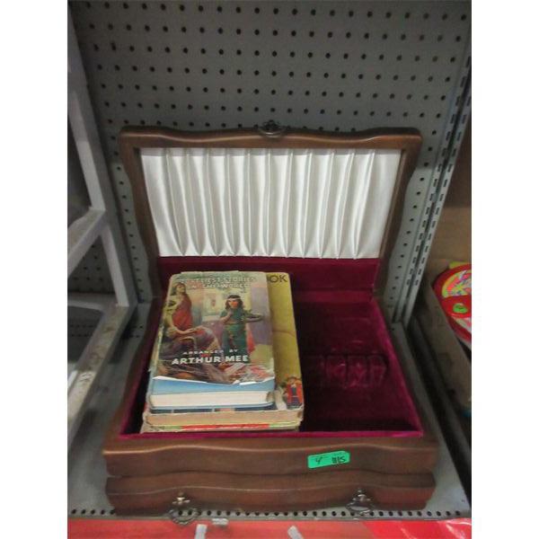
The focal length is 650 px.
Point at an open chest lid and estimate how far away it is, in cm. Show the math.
Position in the image: (268, 194)
Edge pixels: (133, 189), (402, 194)
Apparent size = sqrt((402 - 133)^2 + (194 - 189)^2) = 269 px
Actual size: about 35.0 cm
Depth = focal length * actual size / apparent size = 650 * 35.0 / 269 = 84.6 cm
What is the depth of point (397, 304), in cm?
100.0
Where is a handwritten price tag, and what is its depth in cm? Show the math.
Position in the image: (328, 459)
Edge pixels: (307, 462), (349, 456)
Apparent size = sqrt((349 - 307)^2 + (462 - 456)^2) = 42 px
Actual size: about 4.8 cm
Depth = focal length * actual size / apparent size = 650 * 4.8 / 42 = 74.3 cm
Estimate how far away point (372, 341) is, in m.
0.927
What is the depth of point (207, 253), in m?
0.910
